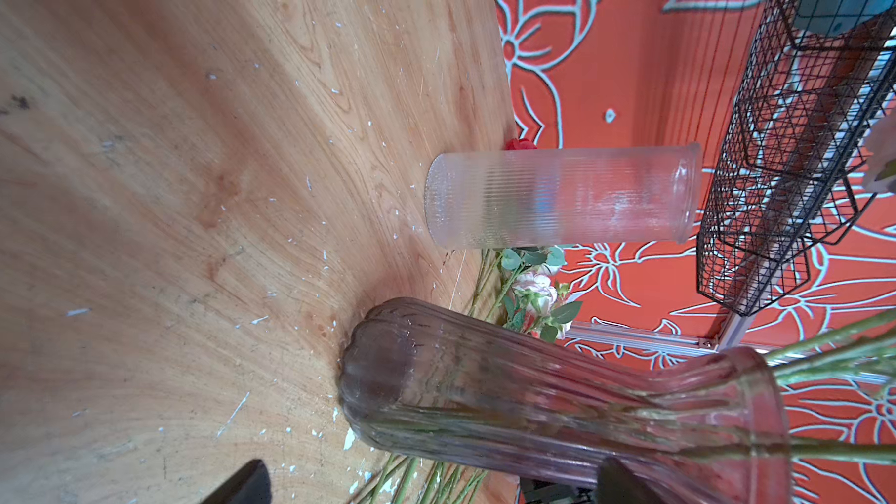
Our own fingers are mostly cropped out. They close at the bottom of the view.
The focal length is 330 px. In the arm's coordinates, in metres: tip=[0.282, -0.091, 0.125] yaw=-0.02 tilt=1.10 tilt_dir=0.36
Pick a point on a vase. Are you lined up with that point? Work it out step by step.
Vase: at (458, 390)
Spot straight below the gripper: (201, 391)
Offset right in the picture: about 0.090 m
Offset up in the picture: about -0.016 m
Picture right, in the arm's axes = (cos(yaw), sin(yaw)) = (cos(-0.02), sin(-0.02)) = (1.000, -0.020)
Picture up, in the arm's axes = (-sin(yaw), cos(yaw)) = (0.020, 1.000)
Move = offset right * picture right + offset up * picture up = 0.090 * (1.000, -0.020) + (-0.016) * (0.020, 1.000) = (0.090, -0.018) m
Goal = tip + move = (0.282, -0.091) + (0.090, -0.018) = (0.372, -0.109) m
Length of the move = sqrt(0.090^2 + (-0.018)^2) = 0.092 m
Lined up (within 0.02 m)? 0.092 >= 0.02, so no
